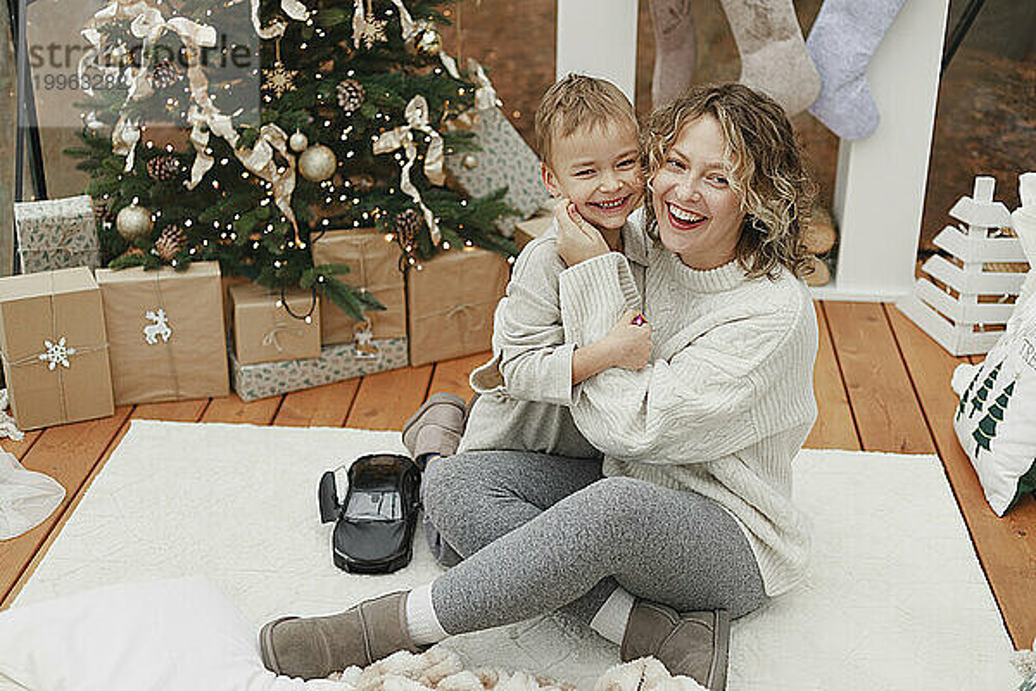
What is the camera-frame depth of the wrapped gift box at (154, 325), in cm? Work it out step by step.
Edge pixels: (158, 269), (167, 401)
Real size across the line of sight ≈ 28.6 cm
Size in pixels = √((167 - 158)² + (401 - 269)²) = 132 px
Focal length ≈ 1200 px
Depth = focal length · real size / size in pixels = 1200 · 28.6 / 132 = 260.0 cm
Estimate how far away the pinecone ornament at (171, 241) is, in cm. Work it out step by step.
Edge pixels: (170, 225), (170, 261)
Real size across the line of sight ≈ 7.7 cm
Size in pixels = 261 - 225 = 36 px
Depth = focal length · real size / size in pixels = 1200 · 7.7 / 36 = 256.7 cm
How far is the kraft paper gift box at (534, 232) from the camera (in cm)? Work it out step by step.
Edge pixels: (515, 241), (552, 216)
Real size across the line of sight ≈ 10.8 cm
Size in pixels = √((552 - 515)² + (241 - 216)²) = 45 px
Depth = focal length · real size / size in pixels = 1200 · 10.8 / 45 = 288.0 cm
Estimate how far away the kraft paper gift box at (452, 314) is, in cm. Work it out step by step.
Edge pixels: (458, 251), (458, 358)
Real size across the line of sight ≈ 25.4 cm
Size in pixels = 358 - 251 = 107 px
Depth = focal length · real size / size in pixels = 1200 · 25.4 / 107 = 284.9 cm
